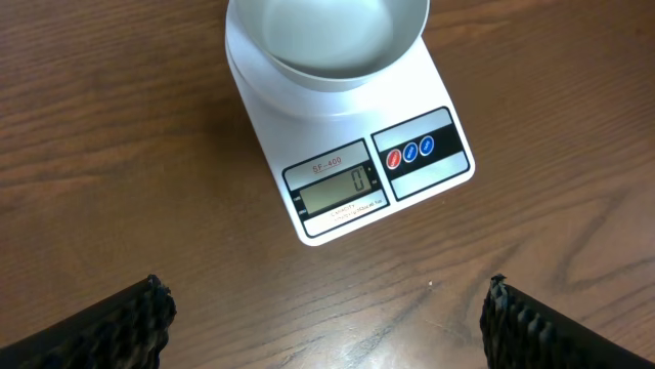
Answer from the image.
Would the display remain out ahead of the end effector after it moves 0.3 meters forward?
1) Yes
2) No
=> 2)
For alignment with the display, what lateral step should the arm take? [m]
=> 0.015 meters to the right
The white digital scale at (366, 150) on the left side of the tool?
1) Yes
2) No
=> 2)
How far forward, along the gripper's axis, is the white digital scale from the tips of the jaws?
1) 0.101 meters
2) 0.169 meters
=> 2)
